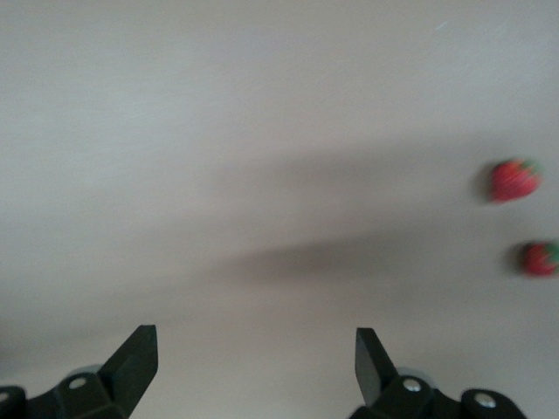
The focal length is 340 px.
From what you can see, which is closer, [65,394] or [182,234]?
[65,394]

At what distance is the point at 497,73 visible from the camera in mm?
269

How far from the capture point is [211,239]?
0.944 feet

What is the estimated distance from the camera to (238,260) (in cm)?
29.3

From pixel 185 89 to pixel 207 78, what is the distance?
1.9 centimetres

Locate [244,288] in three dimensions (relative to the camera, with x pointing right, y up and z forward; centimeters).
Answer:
(-3.2, -6.9, 29.9)

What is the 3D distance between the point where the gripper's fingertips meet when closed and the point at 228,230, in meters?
0.135

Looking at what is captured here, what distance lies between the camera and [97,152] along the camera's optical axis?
26.8 centimetres

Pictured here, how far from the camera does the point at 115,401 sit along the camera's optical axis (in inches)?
4.42

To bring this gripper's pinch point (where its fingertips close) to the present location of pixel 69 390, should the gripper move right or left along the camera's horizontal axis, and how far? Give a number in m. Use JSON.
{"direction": "left", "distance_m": 0.053}

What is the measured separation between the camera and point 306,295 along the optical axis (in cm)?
30.3

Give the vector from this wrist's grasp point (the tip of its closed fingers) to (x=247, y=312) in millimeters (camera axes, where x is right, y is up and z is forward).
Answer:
(-20, -31, 140)

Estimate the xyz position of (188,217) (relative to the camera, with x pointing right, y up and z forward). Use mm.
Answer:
(-78, -6, 283)

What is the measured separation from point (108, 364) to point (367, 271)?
0.753 feet

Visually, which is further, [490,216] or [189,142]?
[490,216]

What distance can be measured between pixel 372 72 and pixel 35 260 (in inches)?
12.57

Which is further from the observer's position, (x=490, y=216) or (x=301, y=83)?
(x=490, y=216)

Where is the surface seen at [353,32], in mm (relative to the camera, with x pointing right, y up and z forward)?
(55, 137, 257)

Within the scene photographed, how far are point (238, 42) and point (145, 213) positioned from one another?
155 mm

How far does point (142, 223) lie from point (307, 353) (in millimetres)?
190

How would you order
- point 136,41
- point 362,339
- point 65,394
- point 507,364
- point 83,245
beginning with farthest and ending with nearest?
point 507,364 > point 83,245 > point 136,41 > point 362,339 > point 65,394

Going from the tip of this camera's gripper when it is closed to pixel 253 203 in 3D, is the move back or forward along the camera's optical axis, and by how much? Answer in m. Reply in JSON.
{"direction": "forward", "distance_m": 0.119}

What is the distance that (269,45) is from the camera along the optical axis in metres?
0.256

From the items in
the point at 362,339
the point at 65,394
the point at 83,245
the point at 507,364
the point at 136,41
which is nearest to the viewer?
the point at 65,394

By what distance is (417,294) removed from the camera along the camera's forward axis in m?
0.308

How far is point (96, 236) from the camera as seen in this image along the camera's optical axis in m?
0.283

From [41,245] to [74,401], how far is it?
23.5 centimetres
